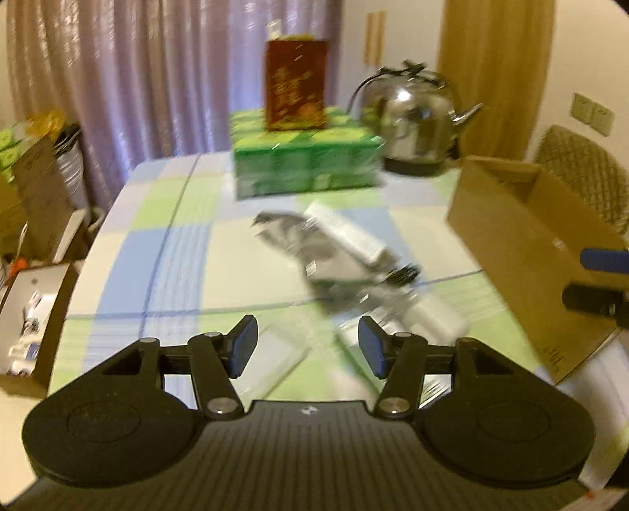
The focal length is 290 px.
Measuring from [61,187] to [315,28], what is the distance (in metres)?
1.363

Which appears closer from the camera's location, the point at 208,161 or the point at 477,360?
the point at 477,360

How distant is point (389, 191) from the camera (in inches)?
21.37

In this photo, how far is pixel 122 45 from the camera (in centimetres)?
87.9

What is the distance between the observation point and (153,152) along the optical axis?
1268mm

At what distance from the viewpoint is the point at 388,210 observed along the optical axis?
19.30 inches

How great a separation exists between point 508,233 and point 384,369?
1.090ft

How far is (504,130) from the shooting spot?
0.771 meters

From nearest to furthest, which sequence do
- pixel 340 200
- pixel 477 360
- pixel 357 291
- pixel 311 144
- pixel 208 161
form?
pixel 477 360 → pixel 357 291 → pixel 311 144 → pixel 340 200 → pixel 208 161

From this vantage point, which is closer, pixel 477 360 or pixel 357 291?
pixel 477 360

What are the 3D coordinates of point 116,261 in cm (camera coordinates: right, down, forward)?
(-28.2, 1.5, 36.1)

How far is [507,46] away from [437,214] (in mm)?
664

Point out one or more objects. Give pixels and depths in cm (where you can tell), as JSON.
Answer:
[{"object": "chair", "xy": [581, 173]}, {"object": "white box", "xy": [348, 235], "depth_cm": 34.0}, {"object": "checked tablecloth", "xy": [165, 251], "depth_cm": 38.5}, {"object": "steel kettle", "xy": [416, 117], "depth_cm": 53.7}, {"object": "silver foil pouch", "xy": [283, 232], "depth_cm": 38.6}, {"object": "red carton", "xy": [295, 84], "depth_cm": 42.8}]

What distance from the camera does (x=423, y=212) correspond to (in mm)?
496

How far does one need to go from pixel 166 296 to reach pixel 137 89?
1.253 metres

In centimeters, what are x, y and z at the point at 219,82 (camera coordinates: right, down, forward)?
(-43.4, -81.7, 120.3)

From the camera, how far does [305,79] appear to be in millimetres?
426

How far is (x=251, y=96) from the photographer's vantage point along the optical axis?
1.301m
